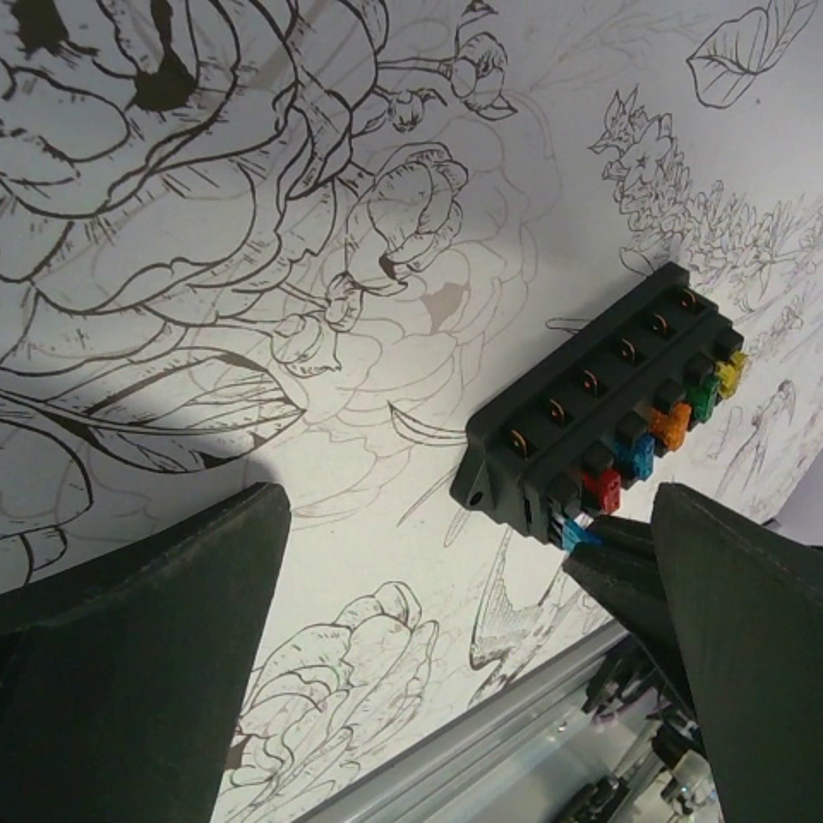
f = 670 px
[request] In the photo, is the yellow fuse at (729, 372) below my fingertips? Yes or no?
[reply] No
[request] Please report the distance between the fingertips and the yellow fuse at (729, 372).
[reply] 12.2 cm
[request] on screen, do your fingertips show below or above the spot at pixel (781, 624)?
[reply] Above
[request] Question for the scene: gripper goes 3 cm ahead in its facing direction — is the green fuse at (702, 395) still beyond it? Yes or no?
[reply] Yes
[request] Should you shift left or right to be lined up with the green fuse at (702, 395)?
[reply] Right
